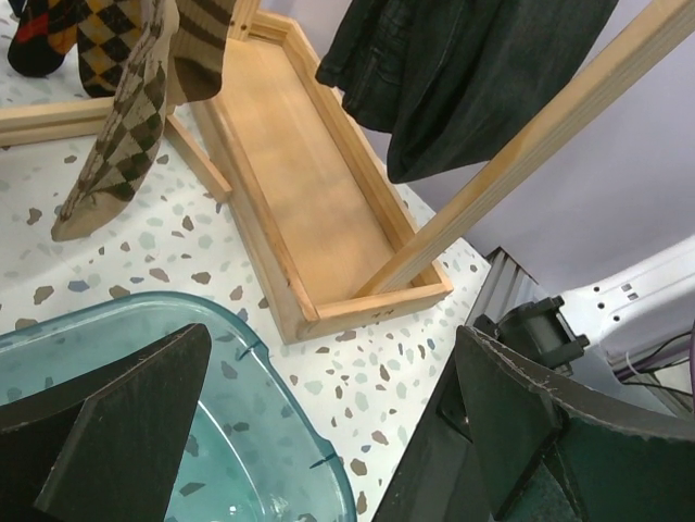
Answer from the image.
| the spot at 557,480 observed depth | 7.6 centimetres |
| the spot at 639,138 distance to camera | 60.6 centimetres |
| lens-to-spot at 540,384 distance | 9.1 centimetres |
| range to the spot at 79,306 | 35.8 centimetres |
| the spot at 46,465 depth estimate | 6.8 centimetres |
| farther object (the spot at 161,407 | the spot at 196,421) | the spot at 196,421 |
